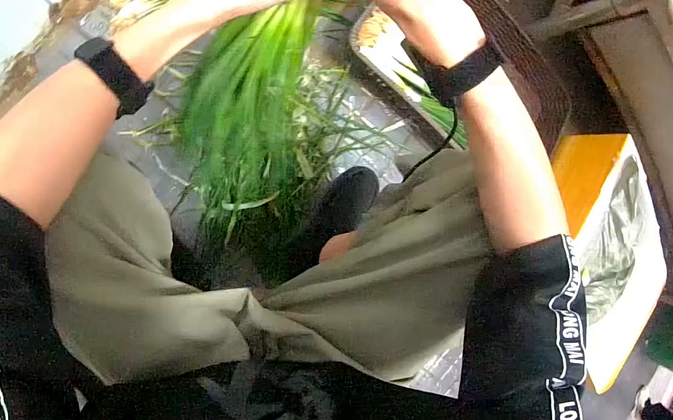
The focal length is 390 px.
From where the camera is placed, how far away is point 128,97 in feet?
0.736

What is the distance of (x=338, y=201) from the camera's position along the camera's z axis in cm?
81.9

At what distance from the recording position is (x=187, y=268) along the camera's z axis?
2.505 feet

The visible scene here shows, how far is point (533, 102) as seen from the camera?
3.138ft

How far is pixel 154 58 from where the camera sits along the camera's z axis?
0.227 m

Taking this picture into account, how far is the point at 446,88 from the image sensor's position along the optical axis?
0.909 ft

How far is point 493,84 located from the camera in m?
0.264

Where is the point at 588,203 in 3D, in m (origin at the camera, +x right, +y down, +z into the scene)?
(0.623, -0.003, 0.803)

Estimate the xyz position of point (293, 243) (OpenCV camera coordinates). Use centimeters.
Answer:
(-8.8, 6.8, 79.4)

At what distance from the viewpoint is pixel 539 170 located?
0.282 metres

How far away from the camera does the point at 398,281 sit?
408 mm
